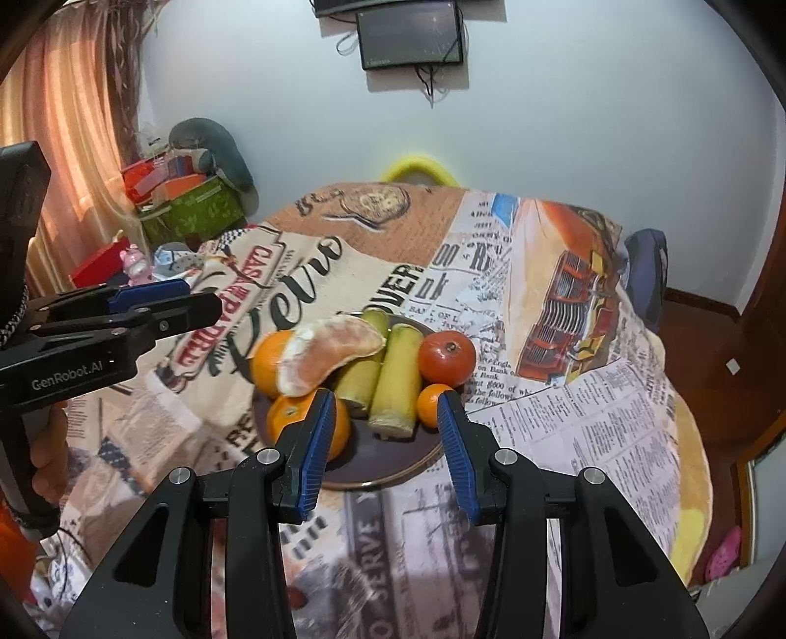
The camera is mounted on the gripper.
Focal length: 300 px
To fit around the red tomato seen at <446, 356>, the fingers should spread 1.9 inches.
The estimated distance from the dark round plate seen at <369, 462> to the red tomato seen at <446, 356> is 4.1 inches.
To grasp the peeled pomelo wedge seen at <320, 347>, the gripper must open about 1.7 inches.
